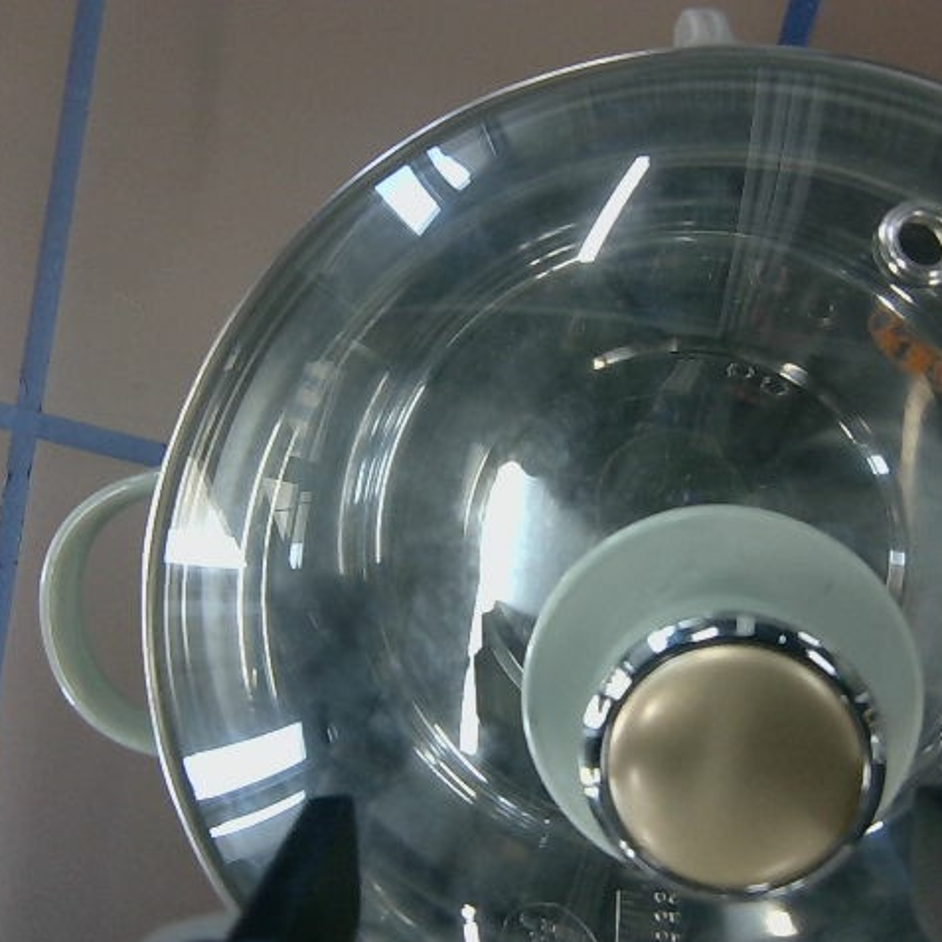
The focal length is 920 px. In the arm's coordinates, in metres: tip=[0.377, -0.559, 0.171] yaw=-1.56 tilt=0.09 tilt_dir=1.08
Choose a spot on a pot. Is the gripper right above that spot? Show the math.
Pot: pixel (812, 563)
Where the gripper would land: (626, 804)
Error right in the image ≈ 0.031 m
Error up in the image ≈ 0.043 m
Image right, in the arm's axes = (cos(yaw), sin(yaw)) = (cos(-1.56), sin(-1.56)) = (0.011, -1.000)
Image up, in the arm's axes = (-sin(yaw), cos(yaw)) = (1.000, 0.011)
Move = error right × image right + error up × image up = 0.031 × (0.011, -1.000) + 0.043 × (1.000, 0.011) = (0.043, -0.031) m
Target = tip + move = (0.377, -0.559) + (0.043, -0.031) = (0.420, -0.590) m
Length of the move = √(0.043² + (-0.031)²) = 0.053 m
Lined up (within 0.02 m)? 0.053 ≥ 0.02, so no
